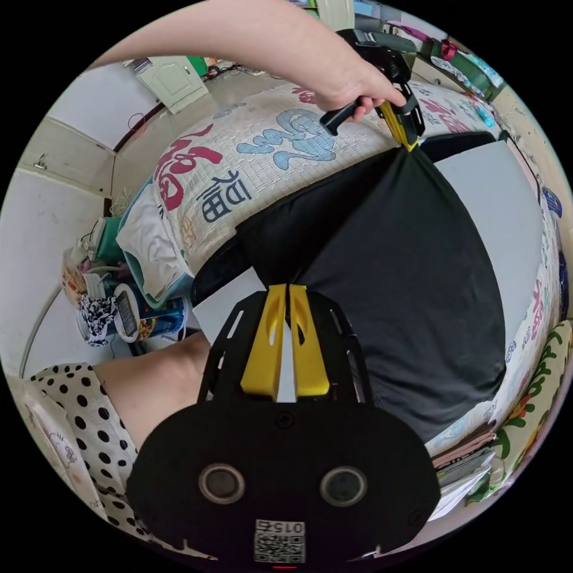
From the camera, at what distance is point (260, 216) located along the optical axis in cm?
24.1

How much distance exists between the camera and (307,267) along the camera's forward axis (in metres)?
0.230

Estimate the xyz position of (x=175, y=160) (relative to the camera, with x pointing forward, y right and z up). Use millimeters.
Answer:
(257, -253, 297)

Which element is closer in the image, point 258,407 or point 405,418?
point 258,407

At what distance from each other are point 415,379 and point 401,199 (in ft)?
0.969

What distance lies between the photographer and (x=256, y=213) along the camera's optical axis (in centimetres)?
24.9

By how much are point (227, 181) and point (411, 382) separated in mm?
473

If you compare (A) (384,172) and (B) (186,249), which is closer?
(A) (384,172)

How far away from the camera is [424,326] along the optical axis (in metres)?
0.208

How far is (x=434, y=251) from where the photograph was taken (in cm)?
20.5

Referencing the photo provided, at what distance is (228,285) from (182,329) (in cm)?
88.7

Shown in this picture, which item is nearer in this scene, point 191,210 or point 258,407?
point 258,407

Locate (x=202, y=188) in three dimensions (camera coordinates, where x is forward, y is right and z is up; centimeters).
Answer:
(26.1, -16.4, 20.0)

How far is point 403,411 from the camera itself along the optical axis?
0.212 metres

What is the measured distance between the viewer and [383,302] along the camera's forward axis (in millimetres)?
217

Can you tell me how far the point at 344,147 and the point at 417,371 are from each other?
407mm

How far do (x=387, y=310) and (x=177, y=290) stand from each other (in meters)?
0.720

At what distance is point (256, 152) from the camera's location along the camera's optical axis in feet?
0.815

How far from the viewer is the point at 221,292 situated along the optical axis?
250mm

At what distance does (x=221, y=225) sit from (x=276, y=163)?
0.149 metres

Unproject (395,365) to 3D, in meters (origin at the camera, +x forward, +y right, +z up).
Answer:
(0.214, 0.166, -0.111)
